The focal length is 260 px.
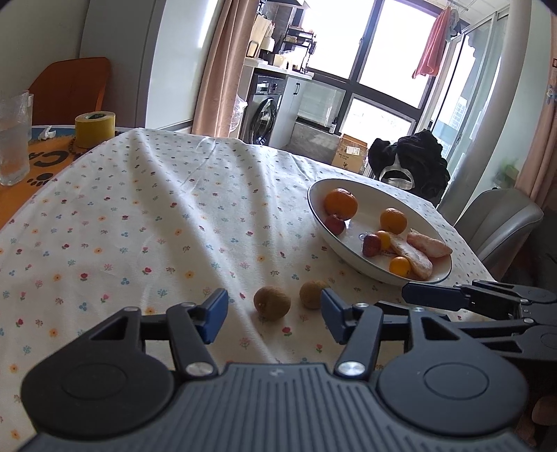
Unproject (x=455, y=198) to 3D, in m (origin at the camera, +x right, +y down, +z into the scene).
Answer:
(0.966, -0.179, 1.144)

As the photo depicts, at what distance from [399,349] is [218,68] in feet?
4.08

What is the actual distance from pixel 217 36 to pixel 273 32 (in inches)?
72.90

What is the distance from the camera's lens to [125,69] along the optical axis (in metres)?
0.71

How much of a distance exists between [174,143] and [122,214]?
244 mm

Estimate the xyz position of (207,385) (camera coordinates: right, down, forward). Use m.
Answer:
(-0.016, 0.036, 0.052)

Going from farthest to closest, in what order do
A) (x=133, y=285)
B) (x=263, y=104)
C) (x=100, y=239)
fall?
(x=263, y=104) > (x=100, y=239) > (x=133, y=285)

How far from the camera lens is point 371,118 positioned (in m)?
2.55

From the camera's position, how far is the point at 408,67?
2044mm

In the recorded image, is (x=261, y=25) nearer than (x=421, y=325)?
No

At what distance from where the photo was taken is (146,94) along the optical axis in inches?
29.78

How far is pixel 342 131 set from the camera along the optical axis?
2.72m

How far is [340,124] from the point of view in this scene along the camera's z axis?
8.688 ft

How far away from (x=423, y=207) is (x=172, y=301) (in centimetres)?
54.1

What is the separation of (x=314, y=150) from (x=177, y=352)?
297.2 centimetres

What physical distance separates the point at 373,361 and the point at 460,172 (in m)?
1.45

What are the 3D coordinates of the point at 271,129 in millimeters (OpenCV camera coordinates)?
(-34, -884, 2121)

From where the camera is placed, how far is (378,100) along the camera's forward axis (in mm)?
2370

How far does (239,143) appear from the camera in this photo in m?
0.48

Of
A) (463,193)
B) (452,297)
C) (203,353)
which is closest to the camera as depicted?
(203,353)

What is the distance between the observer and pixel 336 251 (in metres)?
0.26

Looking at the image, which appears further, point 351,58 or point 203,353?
point 351,58

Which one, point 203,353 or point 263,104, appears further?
point 263,104
